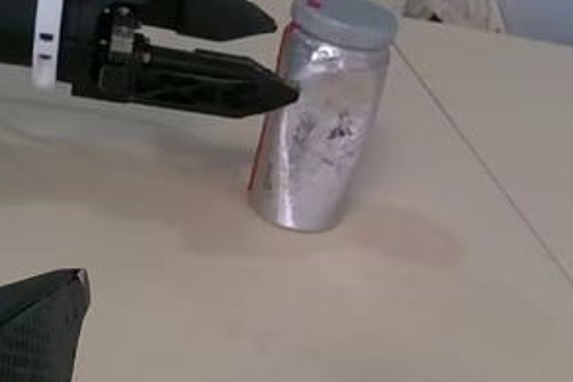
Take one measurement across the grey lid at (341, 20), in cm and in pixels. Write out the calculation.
Real size ≈ 4.7 cm
Edges: (291, 10), (395, 31)
Apparent size = √((395 - 291)² + (31 - 10)²) = 106 px
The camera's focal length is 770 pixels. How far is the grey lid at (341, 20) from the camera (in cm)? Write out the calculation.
Distance from the camera = focal length · real size / apparent size = 770 · 4.7 / 106 = 34.1 cm
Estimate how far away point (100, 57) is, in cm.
31.9
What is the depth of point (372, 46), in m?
0.338
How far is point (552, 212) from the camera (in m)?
0.473
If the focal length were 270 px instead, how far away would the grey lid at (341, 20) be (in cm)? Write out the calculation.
Distance from the camera = focal length · real size / apparent size = 270 · 4.7 / 106 = 12.0 cm
